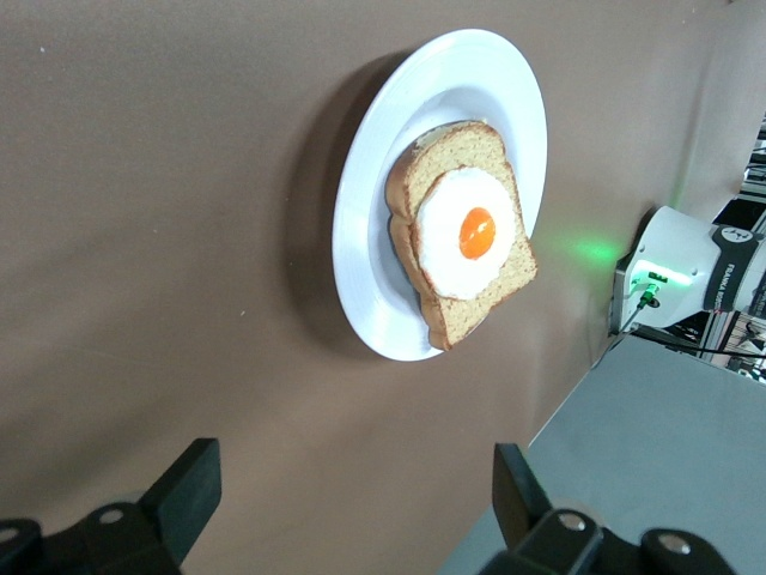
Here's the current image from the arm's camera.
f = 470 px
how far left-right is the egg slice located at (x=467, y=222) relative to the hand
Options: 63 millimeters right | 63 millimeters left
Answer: 63 millimeters right
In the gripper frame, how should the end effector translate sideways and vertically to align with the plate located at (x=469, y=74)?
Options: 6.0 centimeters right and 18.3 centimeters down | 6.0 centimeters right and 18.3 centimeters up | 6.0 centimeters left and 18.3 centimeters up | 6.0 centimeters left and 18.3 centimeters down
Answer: 6.0 centimeters right and 18.3 centimeters up
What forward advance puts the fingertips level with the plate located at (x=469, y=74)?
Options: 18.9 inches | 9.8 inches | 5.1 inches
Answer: 5.1 inches
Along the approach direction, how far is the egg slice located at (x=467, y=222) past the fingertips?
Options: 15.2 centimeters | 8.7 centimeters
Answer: 15.2 centimeters
